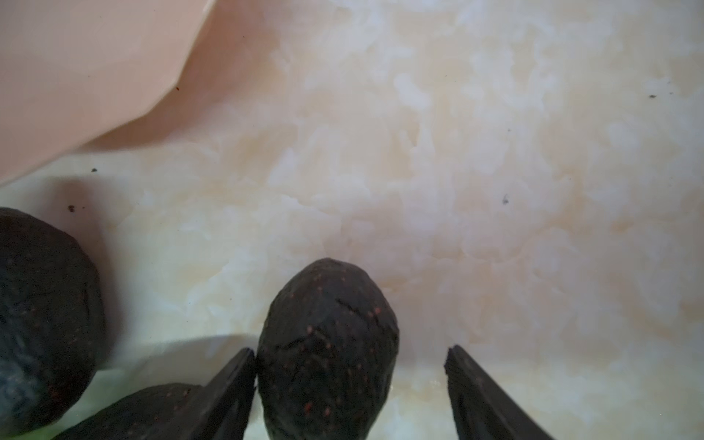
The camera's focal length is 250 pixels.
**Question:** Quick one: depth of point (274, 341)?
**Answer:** 3.3 inches.

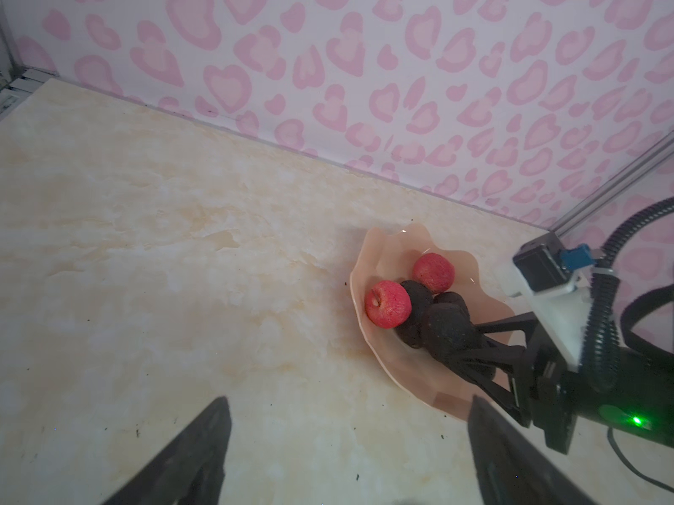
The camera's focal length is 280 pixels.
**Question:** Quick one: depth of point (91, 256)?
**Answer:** 11.8 inches.

